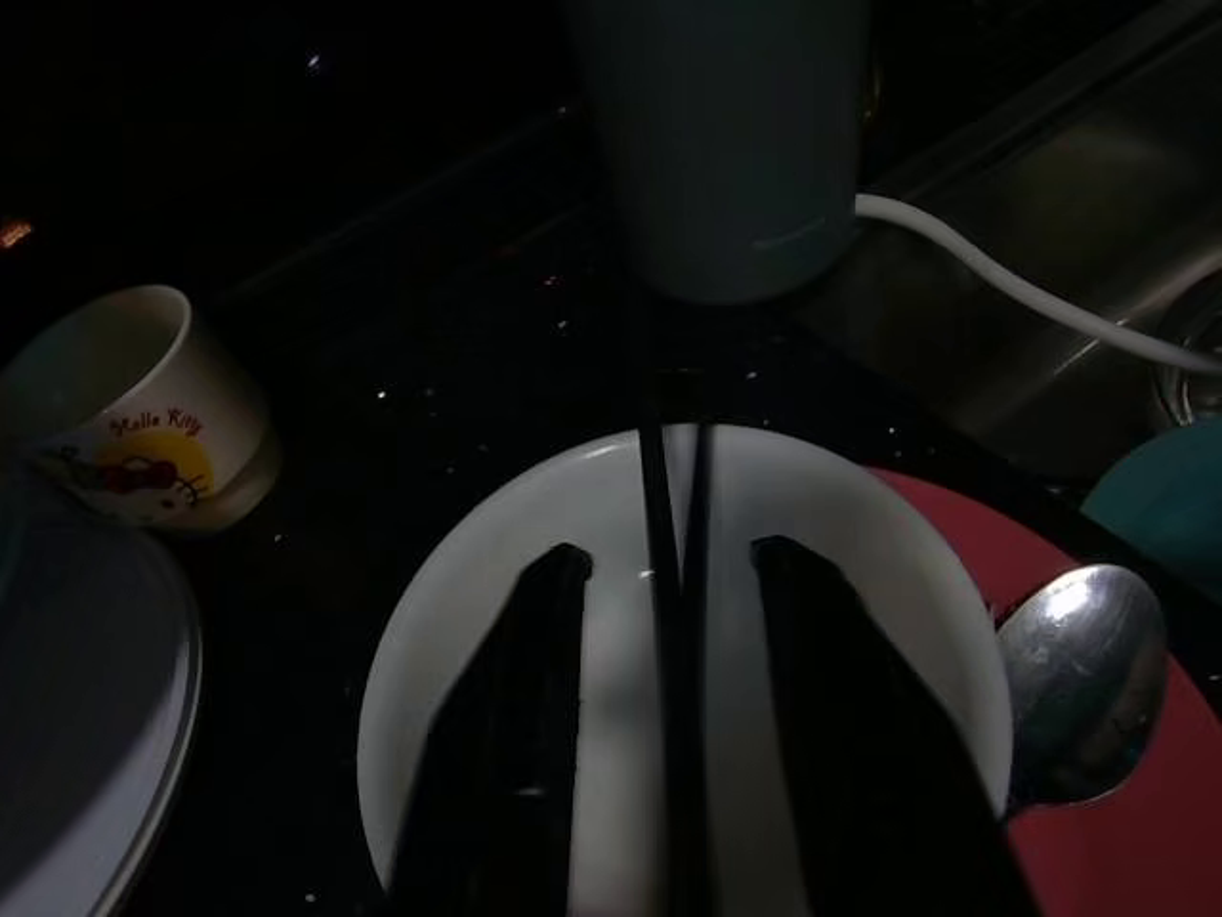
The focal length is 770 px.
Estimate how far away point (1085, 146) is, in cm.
43.4
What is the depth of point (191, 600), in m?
0.287
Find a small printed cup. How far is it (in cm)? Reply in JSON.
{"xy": [121, 411], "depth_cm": 26.6}
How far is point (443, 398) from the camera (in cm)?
34.6
